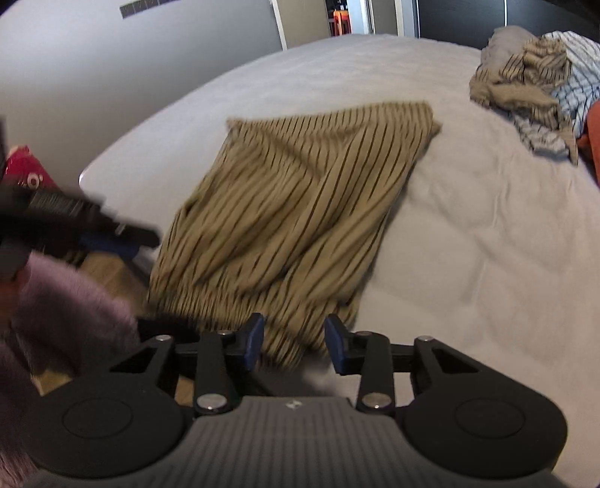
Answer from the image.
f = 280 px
Nearer to camera: pixel [486, 292], or pixel [106, 429]?

pixel [106, 429]

Check if pixel [359, 259] is closer to camera than pixel [345, 169]. Return a boolean.

true

how far is pixel [411, 269] from pixel [345, 169] in real life
Answer in centimetres.

12.9 cm

Let me know how far beyond pixel [411, 269] pixel [323, 84] sits along the viewing direction. Answer in centimetres.

37.5 cm

Along the viewing direction, how far away is pixel [337, 452], in centimetres?

4.2 cm

What is the true 3D distance from pixel [486, 292] to pixel [106, 429], in centimetres?

28.3 cm

